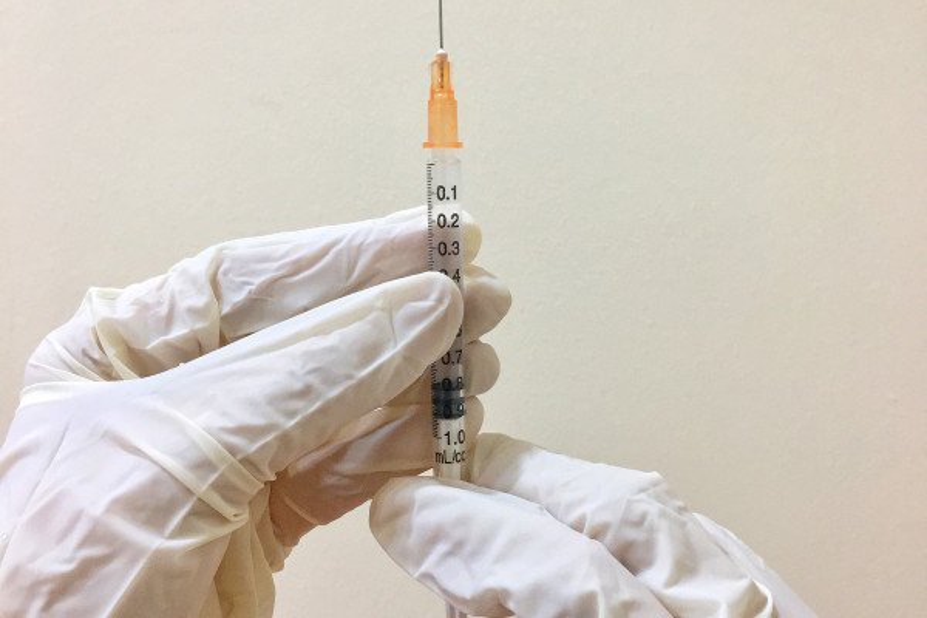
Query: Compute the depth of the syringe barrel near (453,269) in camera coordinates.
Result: 19.6cm.
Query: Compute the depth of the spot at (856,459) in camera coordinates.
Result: 24.7cm.
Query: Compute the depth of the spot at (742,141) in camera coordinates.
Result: 24.5cm.
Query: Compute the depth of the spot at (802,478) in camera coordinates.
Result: 24.9cm.
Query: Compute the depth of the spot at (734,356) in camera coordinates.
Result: 24.8cm.
